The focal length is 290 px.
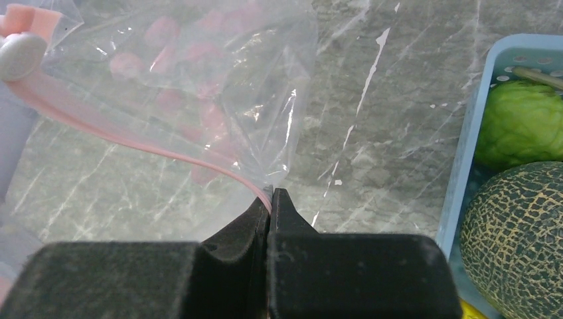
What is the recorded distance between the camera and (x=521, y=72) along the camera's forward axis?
0.705 ft

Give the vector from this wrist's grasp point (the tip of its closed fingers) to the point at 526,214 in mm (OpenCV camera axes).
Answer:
(144, 14, 16)

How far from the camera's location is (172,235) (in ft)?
1.205

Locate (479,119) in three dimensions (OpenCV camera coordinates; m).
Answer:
(0.135, -0.027, 0.200)

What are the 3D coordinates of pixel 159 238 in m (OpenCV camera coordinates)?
(-0.165, 0.105, 0.373)

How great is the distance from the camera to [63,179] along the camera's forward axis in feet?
1.457

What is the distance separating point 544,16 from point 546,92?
0.118 metres

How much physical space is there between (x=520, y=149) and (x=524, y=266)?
0.297 feet

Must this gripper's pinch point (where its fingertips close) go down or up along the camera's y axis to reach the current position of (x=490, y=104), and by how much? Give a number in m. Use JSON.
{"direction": "up", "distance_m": 0.060}

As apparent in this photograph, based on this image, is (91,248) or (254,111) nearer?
(91,248)

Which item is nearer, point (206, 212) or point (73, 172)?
point (206, 212)

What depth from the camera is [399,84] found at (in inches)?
11.86

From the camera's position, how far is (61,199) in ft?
1.444

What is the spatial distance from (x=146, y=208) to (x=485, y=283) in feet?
1.234

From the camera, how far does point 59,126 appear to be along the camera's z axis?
46.2cm

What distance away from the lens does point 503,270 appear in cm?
16.9

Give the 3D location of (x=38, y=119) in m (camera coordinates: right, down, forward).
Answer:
(-0.419, -0.066, 0.481)

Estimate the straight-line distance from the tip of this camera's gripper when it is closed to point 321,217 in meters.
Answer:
0.172

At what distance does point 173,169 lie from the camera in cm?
37.9

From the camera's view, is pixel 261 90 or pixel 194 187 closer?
pixel 261 90

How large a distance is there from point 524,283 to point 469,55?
0.217 m

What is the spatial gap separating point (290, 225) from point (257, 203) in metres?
0.029

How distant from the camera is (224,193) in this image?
1.148 feet

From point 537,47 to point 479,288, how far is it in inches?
6.65

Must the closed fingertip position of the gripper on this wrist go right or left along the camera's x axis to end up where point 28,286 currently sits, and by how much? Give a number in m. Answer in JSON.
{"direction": "left", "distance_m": 0.022}

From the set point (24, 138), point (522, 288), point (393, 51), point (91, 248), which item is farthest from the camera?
point (24, 138)

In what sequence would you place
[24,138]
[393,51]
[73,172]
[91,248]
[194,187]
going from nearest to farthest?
1. [91,248]
2. [393,51]
3. [194,187]
4. [73,172]
5. [24,138]
